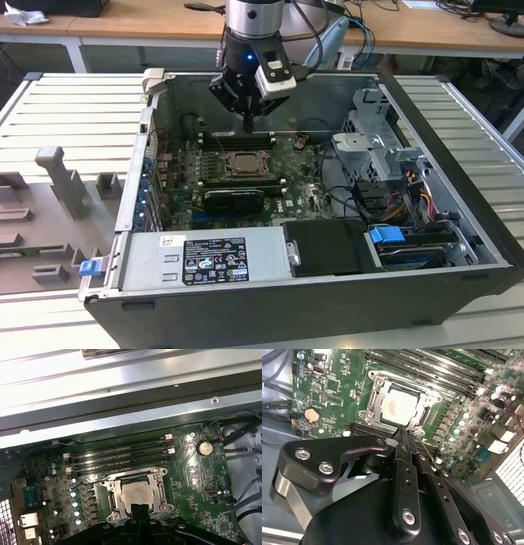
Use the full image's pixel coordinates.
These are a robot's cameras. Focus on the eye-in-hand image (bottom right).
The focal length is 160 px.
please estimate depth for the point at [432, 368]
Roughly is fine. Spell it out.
One hundred ninety-nine millimetres.

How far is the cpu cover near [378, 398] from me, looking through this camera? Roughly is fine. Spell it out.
Two hundred fourteen millimetres.

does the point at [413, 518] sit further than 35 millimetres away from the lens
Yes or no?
Yes.

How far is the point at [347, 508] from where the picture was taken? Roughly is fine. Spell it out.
Sixty-two millimetres.

